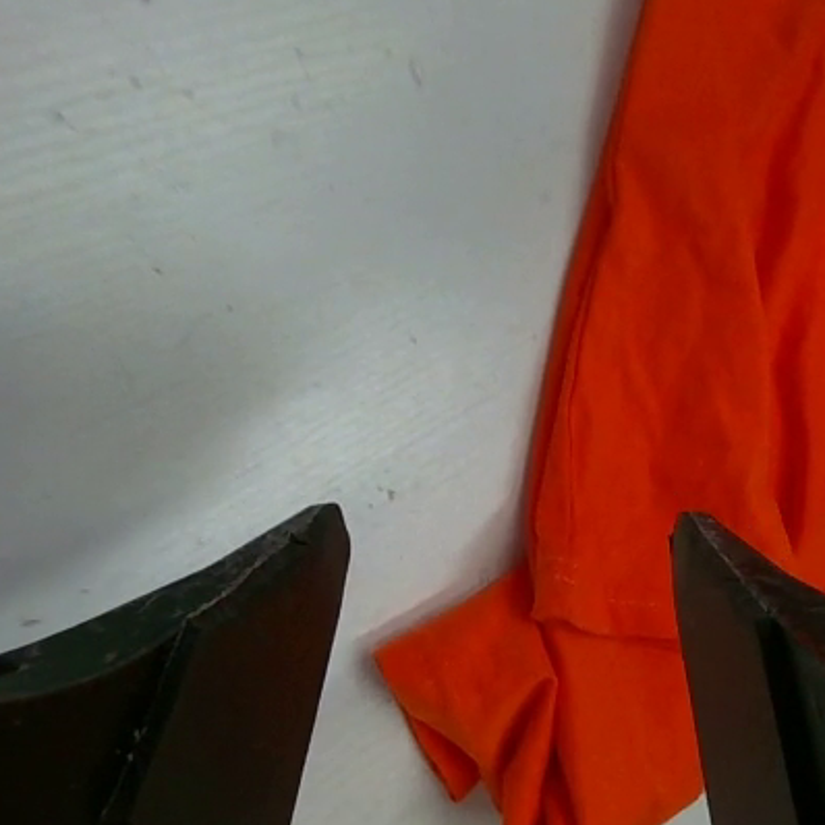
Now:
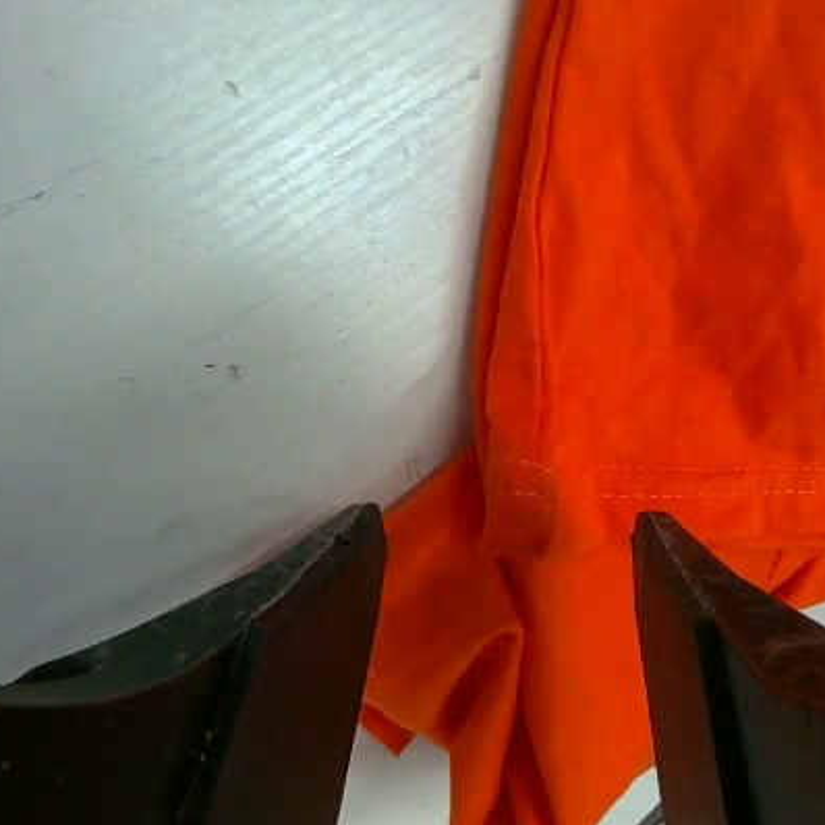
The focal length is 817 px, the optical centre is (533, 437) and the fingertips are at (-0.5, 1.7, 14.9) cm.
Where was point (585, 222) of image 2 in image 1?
[596, 421]
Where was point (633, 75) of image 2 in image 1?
[622, 340]
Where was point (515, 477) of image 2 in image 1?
[555, 568]
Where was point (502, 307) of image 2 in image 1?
[546, 467]
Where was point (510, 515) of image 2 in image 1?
[552, 591]
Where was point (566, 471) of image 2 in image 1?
[584, 578]
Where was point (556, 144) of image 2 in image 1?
[580, 374]
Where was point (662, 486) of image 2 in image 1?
[647, 599]
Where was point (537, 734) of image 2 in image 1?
[566, 760]
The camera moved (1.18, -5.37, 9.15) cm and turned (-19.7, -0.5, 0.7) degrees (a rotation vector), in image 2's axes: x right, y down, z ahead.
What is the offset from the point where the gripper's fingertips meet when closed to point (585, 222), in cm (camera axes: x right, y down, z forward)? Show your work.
In image 1: (596, 421)
Lens distortion: small
With the camera's turn undone = (596, 421) rotated by (19.7, 0.5, -0.7) degrees = (606, 125)
Parallax in y = 125 - 222 = -97 px
Pixels from centre = 125 - 437 = -312 px
Depth = (focal length * move down - pixels from centre * move ahead) / parallax = (817 * (-5.37) - (-312) * 9.15) / (-97) = (-4387.29 - (-2854.8)) / (-97) = -1532.49 / (-97) = 15.8 cm
Right of the camera = (x - centre x) * depth / focal length = (585 - 533) * 15.8 / 817 = 1.0 cm
Down from the camera = (y - centre y) * depth / focal length = (222 - 437) * 15.8 / 817 = -4.2 cm
From the fingertips = (right, down, depth) - fingertips = (1.0, -4.2, 15.8) - (-0.5, 1.7, 14.9) = (1.5, -5.9, 0.9) cm
If I closed now, would that point be between the fingertips? no
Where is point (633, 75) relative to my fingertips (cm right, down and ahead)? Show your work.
In image 1: (622, 340)
Lens distortion: small
With the camera's turn undone = (622, 340) rotated by (19.7, 0.5, -0.7) degrees = (636, 29)
Parallax in y = 29 - 75 = -46 px
Pixels from centre = 29 - 437 = -408 px
Depth = (focal length * move down - pixels from centre * move ahead) / parallax = (817 * (-5.37) - (-408) * 9.15) / (-46) = (-4387.29 - (-3733.2)) / (-46) = -654.09 / (-46) = 14.2 cm
Right of the camera = (x - centre x) * depth / focal length = (633 - 533) * 14.2 / 817 = 1.7 cm
Down from the camera = (y - centre y) * depth / focal length = (75 - 437) * 14.2 / 817 = -6.3 cm
From the fingertips = (right, down, depth) - fingertips = (1.7, -6.3, 14.2) - (-0.5, 1.7, 14.9) = (2.2, -8.0, -0.7) cm
If I closed now, would that point be between the fingertips? no
